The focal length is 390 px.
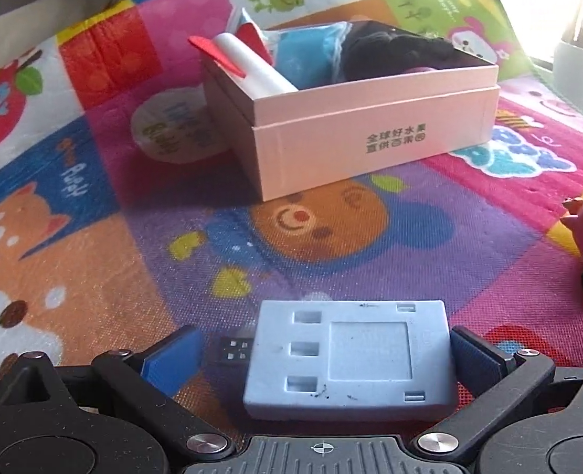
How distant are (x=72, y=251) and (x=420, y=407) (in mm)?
222

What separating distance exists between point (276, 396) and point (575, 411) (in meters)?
0.091

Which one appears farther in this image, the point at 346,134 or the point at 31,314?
the point at 346,134

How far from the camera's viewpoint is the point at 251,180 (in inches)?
10.27

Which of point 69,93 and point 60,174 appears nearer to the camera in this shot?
point 60,174

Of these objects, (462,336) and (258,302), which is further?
(258,302)

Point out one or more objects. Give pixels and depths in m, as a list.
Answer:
- play mat (59, 255): 0.227 m
- pale blue block (350, 358): 0.130 m

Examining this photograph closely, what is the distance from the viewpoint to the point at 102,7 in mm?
778

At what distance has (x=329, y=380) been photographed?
124mm

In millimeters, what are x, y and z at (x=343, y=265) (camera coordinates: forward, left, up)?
(201, -27, -15)

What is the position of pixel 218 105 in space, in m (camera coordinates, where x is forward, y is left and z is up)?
(0.316, 0.063, 0.111)

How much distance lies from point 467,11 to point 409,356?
56.8cm

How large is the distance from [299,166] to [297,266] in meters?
0.070

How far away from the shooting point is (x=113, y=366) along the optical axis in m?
0.090

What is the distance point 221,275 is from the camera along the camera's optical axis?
202mm

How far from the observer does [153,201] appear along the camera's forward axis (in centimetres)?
26.4

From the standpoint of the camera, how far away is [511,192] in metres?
0.237

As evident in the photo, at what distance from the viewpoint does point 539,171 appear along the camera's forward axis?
0.254 m
